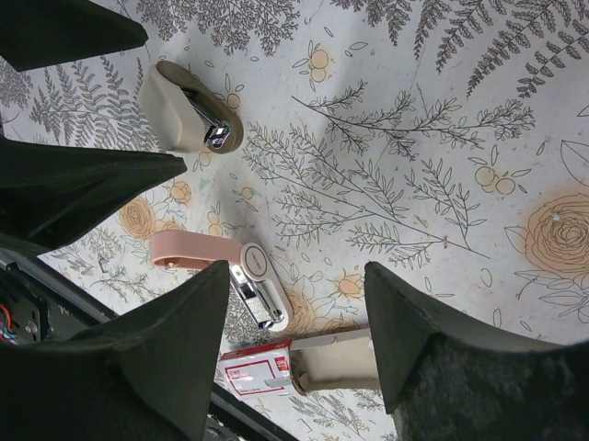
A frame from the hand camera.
If I'm looking through this camera, how far away is the surface at [244, 263] (centimetres)?
22.7
If I'm looking through this camera, how far away is the surface at [132, 372] (centimetres)?
6.4
If I'm looking through this camera, how far away is the surface at [378, 34] (centimetres)?
17.8
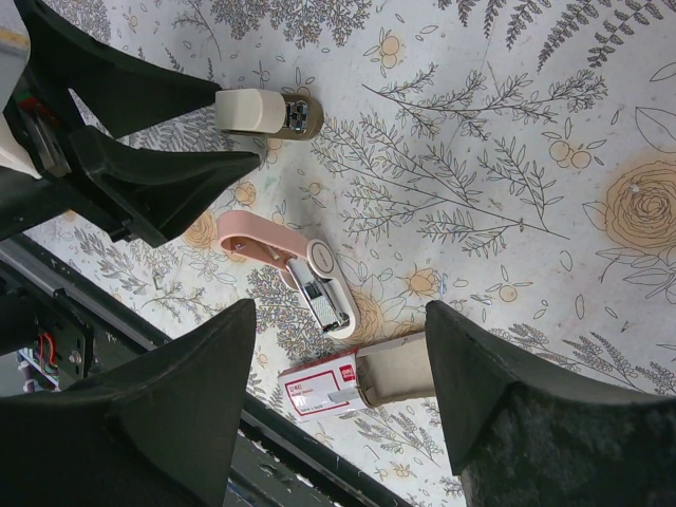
If I'm looking through this camera, how far away is the surface at [657, 135] (centimetres)?
18.0
If I'm looking through this camera, how far away is the surface at [388, 343] (centimetres)?
25.6
If I'm looking through this camera, how far away is the surface at [169, 237] (centimetres)?
25.4
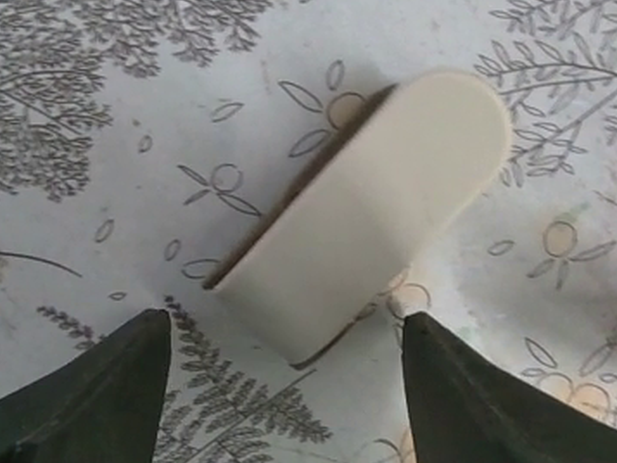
If I'm looking through this camera, how far away is the surface at [26, 451] (centimetres)?
7.4
If I'm looking through this camera, how far away is the surface at [249, 418] (centimetres)?
15.4
If I'm looking through this camera, how far away is the surface at [370, 2] (centimetres)?
15.5
